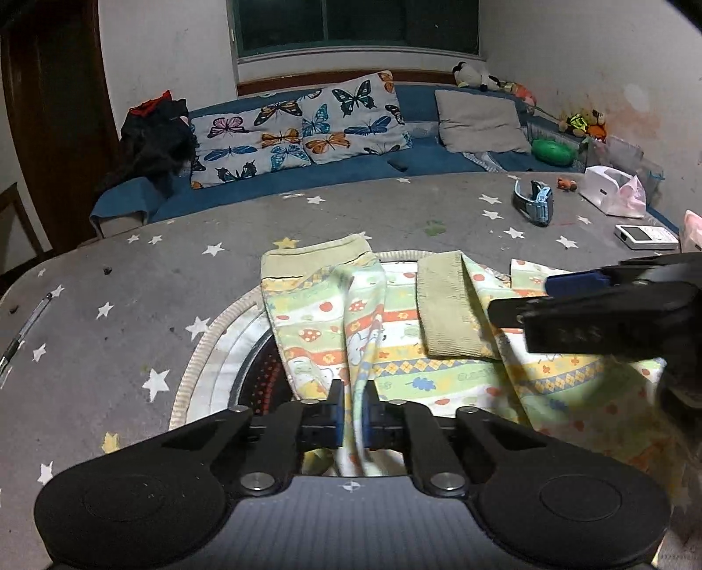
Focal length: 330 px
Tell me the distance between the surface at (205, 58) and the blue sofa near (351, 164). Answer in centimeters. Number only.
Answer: 111.4
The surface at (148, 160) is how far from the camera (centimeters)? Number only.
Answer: 106.3
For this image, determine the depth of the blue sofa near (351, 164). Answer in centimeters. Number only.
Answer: 147.7
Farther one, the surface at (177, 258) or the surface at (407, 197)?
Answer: surface at (407, 197)
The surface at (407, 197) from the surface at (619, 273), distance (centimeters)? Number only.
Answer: 29.8
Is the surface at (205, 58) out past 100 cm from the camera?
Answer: yes
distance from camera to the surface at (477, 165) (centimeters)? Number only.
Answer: 146.6
